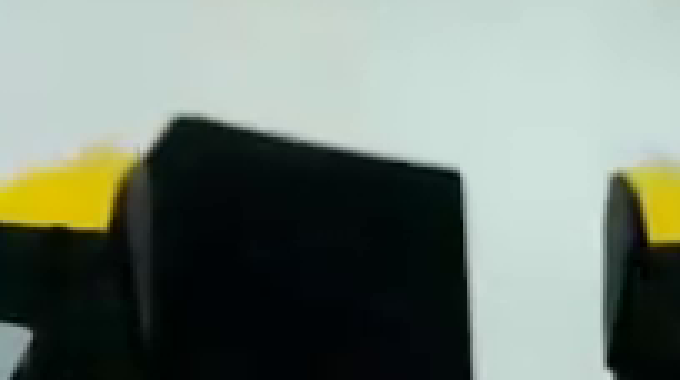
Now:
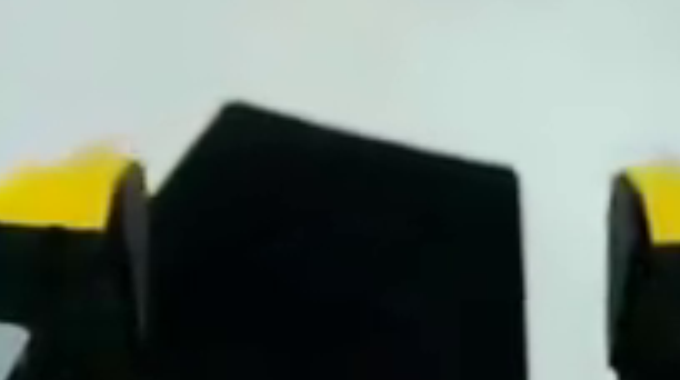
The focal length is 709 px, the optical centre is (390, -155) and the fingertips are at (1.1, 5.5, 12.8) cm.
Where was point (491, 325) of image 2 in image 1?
[440, 319]
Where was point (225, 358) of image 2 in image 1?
[200, 358]
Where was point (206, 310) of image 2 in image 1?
[192, 313]
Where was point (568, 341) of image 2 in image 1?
[525, 333]
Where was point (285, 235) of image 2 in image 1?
[237, 240]
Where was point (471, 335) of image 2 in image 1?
[421, 328]
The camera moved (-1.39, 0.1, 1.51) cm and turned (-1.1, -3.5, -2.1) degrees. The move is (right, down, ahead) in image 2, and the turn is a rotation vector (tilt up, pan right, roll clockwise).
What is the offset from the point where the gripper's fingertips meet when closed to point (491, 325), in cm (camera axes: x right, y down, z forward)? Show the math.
Match in image 1: (440, 319)
Lens distortion: too large to triangulate
Depth ≈ 28.8 cm
Right of the camera ≈ 5.0 cm
Down from the camera ≈ 23.6 cm
From the fingertips = (right, down, depth) - fingertips = (5.0, 23.6, 28.8) - (1.1, 5.5, 12.8) = (3.9, 18.1, 16.0) cm
Between the fingers? no
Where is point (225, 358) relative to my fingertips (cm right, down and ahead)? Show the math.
Match in image 1: (200, 358)
Lens distortion: too large to triangulate
Depth ≈ 23.9 cm
Right of the camera ≈ -7.1 cm
Down from the camera ≈ 22.0 cm
From the fingertips = (right, down, depth) - fingertips = (-7.1, 22.0, 23.9) - (1.1, 5.5, 12.8) = (-8.2, 16.5, 11.1) cm
Between the fingers? no
